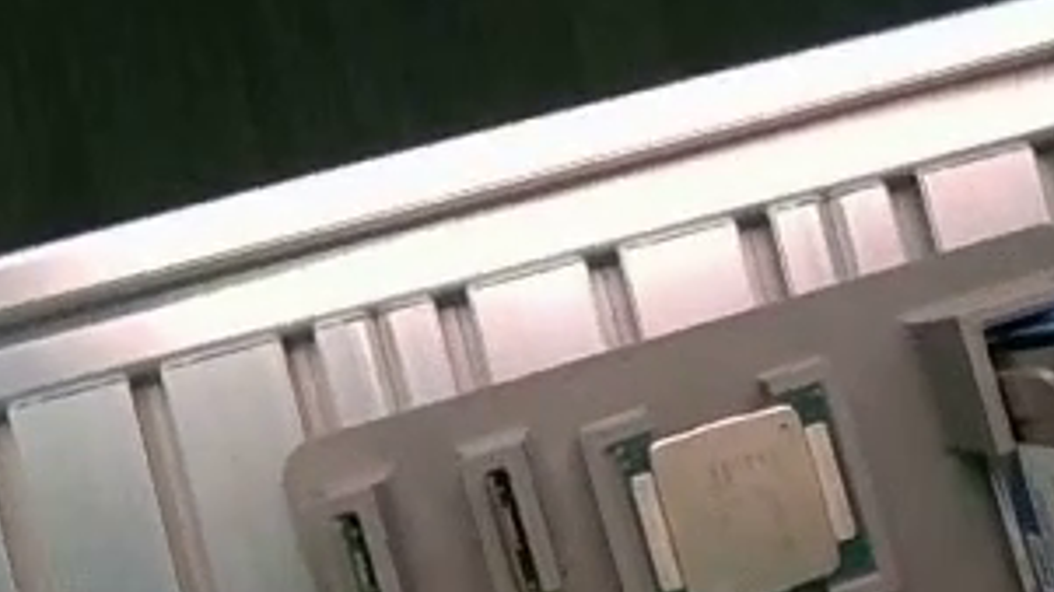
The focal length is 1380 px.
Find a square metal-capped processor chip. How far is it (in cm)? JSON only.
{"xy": [740, 481], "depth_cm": 32.9}
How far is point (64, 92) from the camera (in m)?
1.20
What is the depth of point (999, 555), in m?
0.34
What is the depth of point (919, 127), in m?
0.36
